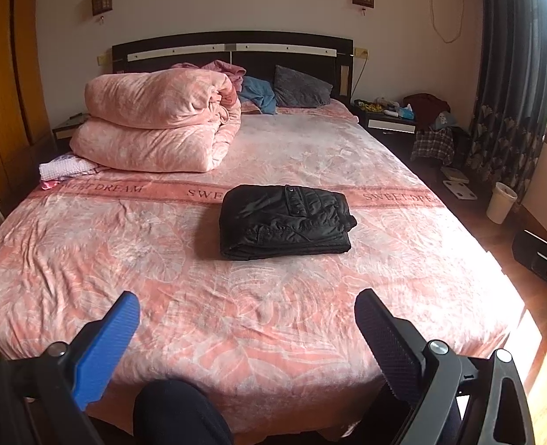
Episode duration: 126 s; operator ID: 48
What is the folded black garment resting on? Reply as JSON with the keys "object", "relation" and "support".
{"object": "folded black garment", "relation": "on", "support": "bed"}
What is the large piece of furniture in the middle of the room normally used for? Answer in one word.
Sleeping
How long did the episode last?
The episode lasted 126 s.
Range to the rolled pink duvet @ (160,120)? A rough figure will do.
The camera is separated from the rolled pink duvet @ (160,120) by 0.9 m.
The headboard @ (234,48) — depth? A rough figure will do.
From where the picture was taken, the headboard @ (234,48) is about 1.7 m away.
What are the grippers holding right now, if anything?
Nothing, they are empty
